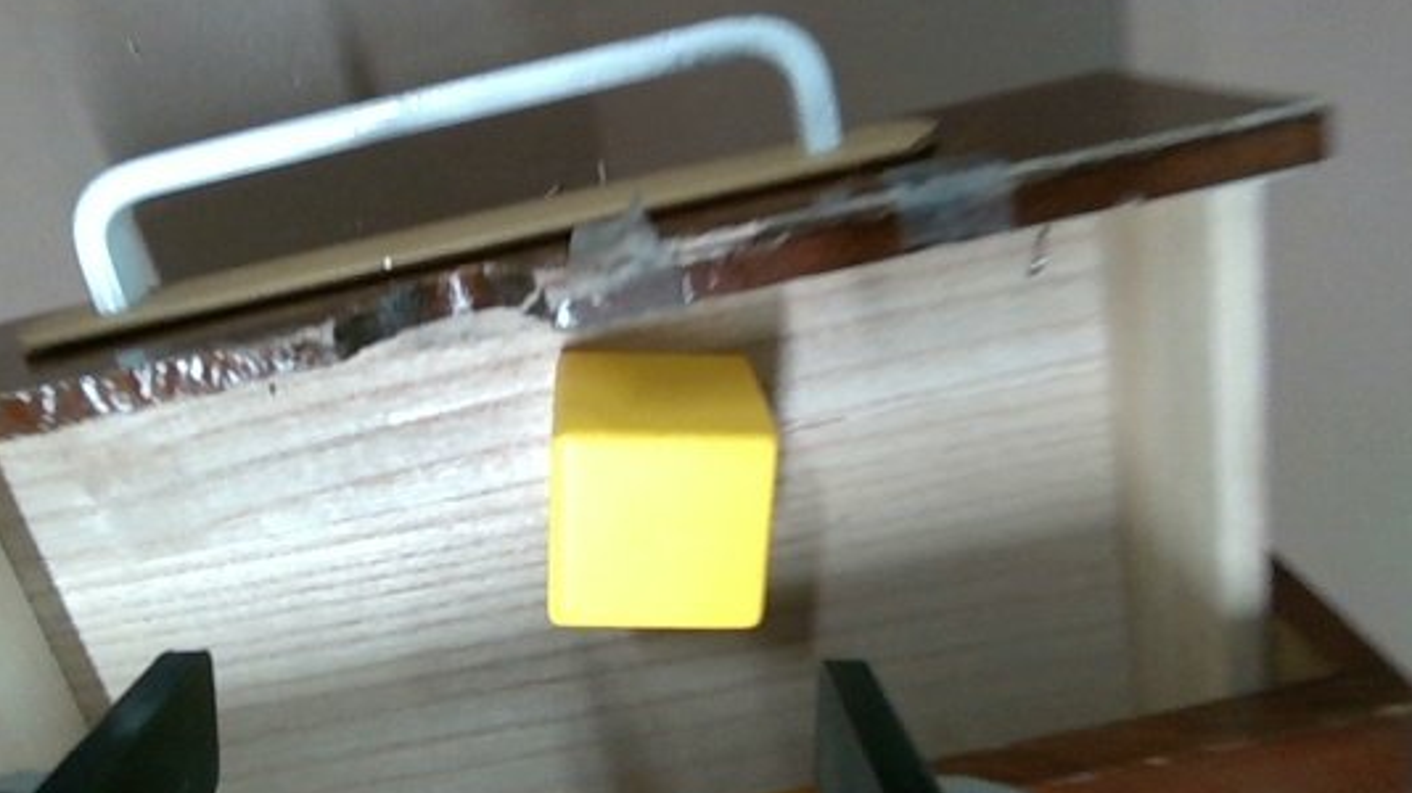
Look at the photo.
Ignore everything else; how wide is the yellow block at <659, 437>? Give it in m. 0.048 m.
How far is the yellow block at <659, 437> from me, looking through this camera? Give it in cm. 21.6 cm.
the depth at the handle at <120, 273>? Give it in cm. 22.8 cm.
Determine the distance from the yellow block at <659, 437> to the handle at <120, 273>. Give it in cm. 12.5 cm.
